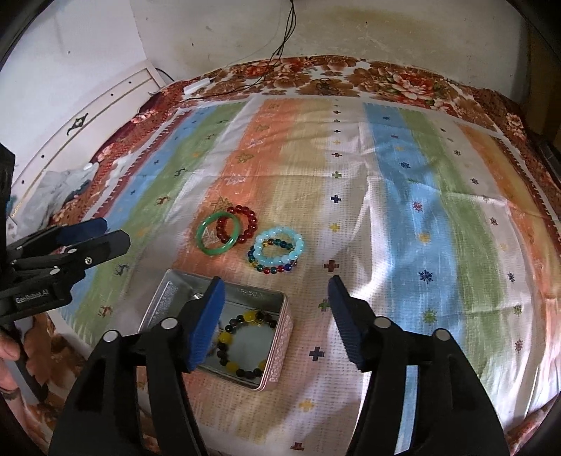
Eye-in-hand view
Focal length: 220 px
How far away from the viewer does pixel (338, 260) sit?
Approximately 274 mm.
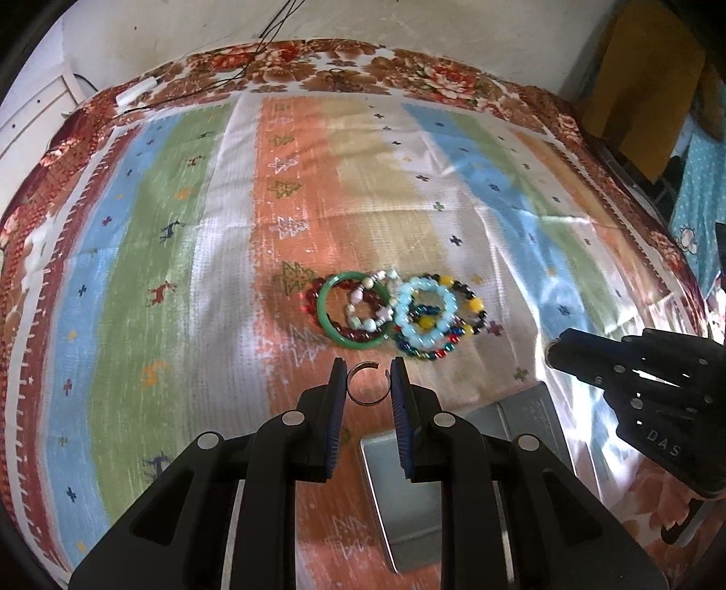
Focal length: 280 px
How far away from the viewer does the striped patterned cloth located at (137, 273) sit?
Approximately 224 mm.
